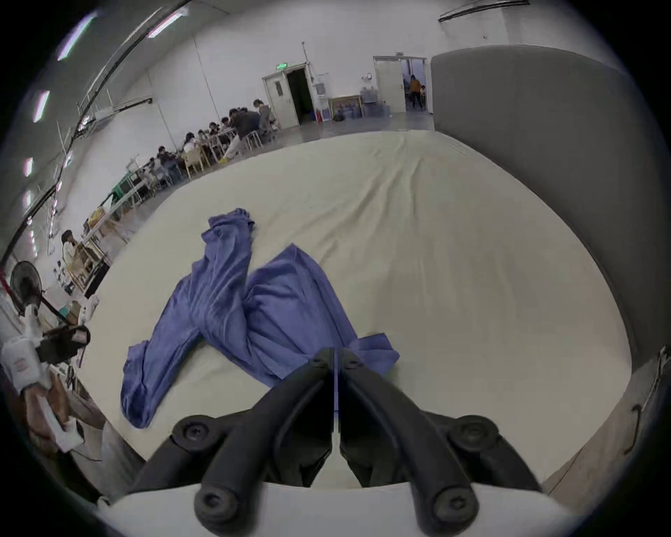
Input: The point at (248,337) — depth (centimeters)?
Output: 26.0 centimeters
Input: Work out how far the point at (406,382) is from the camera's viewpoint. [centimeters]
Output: 19.8 centimeters
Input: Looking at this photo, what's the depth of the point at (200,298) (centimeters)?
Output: 32.8 centimeters
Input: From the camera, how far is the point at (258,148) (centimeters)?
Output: 411.2 centimeters
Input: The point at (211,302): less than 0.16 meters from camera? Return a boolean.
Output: false
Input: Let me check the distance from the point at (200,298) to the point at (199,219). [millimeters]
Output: 433 millimeters
